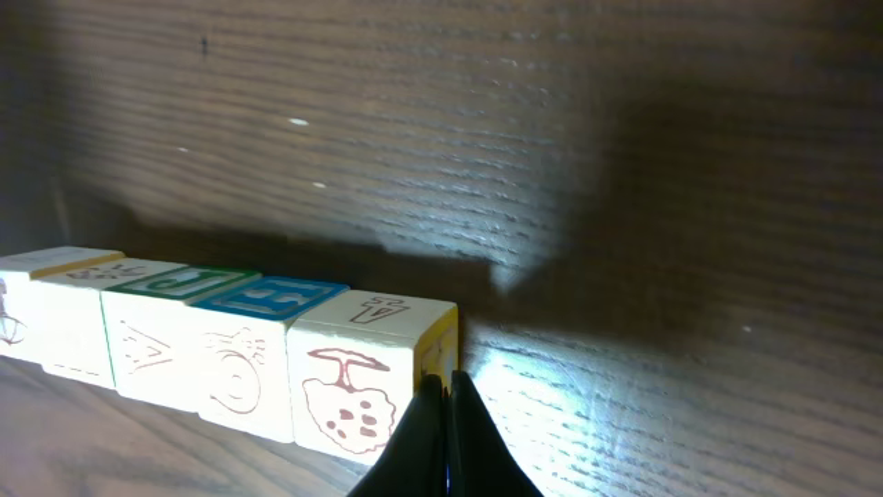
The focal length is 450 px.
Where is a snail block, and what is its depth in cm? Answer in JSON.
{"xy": [152, 330], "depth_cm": 10.6}
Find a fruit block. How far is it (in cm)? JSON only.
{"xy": [69, 290], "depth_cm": 11.4}
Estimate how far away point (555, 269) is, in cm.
10.3
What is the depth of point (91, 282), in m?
0.117
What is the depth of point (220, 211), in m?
0.134
